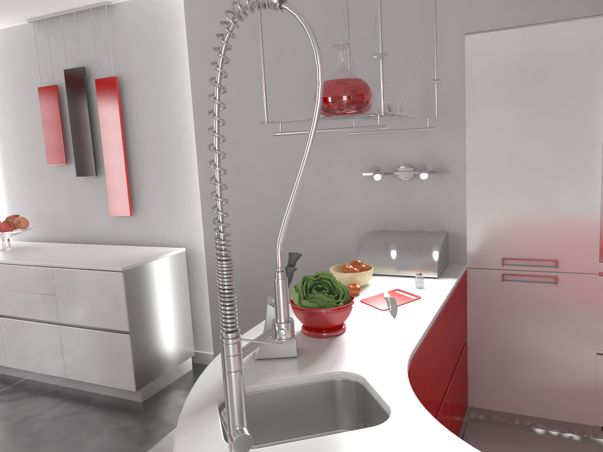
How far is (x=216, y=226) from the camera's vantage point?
335 centimetres

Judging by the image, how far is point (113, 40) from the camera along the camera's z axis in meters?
3.73

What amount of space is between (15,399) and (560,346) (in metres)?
3.32

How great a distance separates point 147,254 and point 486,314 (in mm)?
2155

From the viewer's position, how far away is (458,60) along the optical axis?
2576 mm

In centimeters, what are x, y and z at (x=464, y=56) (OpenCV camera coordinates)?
(80, -83, 256)

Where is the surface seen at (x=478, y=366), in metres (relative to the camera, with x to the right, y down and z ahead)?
(0.94, 0.75, 2.77)

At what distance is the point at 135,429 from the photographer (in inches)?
117

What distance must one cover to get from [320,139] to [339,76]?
1.12 metres

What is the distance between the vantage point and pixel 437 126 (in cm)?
267

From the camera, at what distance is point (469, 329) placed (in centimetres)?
277

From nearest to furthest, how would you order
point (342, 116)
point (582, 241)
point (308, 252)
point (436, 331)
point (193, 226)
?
1. point (342, 116)
2. point (436, 331)
3. point (582, 241)
4. point (308, 252)
5. point (193, 226)

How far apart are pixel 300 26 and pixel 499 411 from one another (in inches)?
92.3

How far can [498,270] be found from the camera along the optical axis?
8.71ft

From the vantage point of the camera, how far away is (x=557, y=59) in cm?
239

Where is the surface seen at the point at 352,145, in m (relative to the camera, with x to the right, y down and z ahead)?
(0.28, -0.45, 2.88)

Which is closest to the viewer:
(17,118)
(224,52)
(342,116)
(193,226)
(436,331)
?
(224,52)

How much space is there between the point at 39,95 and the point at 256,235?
220cm

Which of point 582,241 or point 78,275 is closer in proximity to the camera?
point 582,241

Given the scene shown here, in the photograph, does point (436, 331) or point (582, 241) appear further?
point (582, 241)

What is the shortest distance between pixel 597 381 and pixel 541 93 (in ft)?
4.66

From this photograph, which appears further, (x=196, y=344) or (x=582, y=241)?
(x=196, y=344)

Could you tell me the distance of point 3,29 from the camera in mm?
4176
